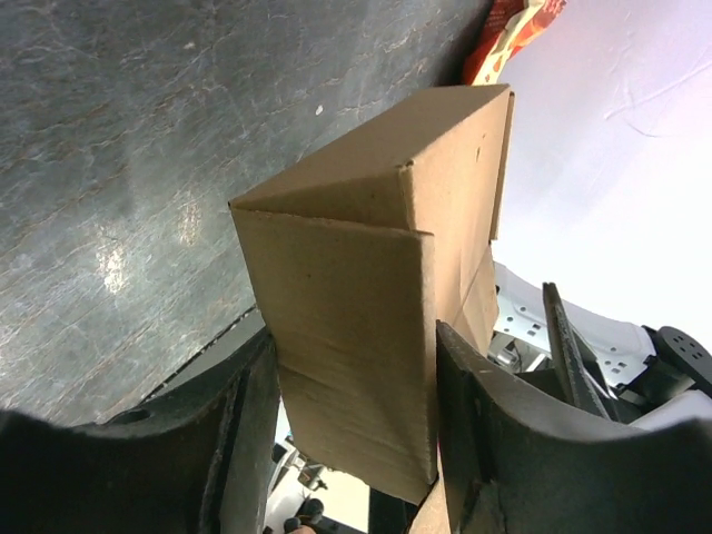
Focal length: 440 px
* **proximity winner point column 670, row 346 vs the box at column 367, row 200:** the box at column 367, row 200
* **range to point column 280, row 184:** 0.109 m
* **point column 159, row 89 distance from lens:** 0.144 m
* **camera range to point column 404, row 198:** 0.092 m
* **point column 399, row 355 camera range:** 0.106 m
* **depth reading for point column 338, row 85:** 0.255 m
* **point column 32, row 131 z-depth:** 0.115 m
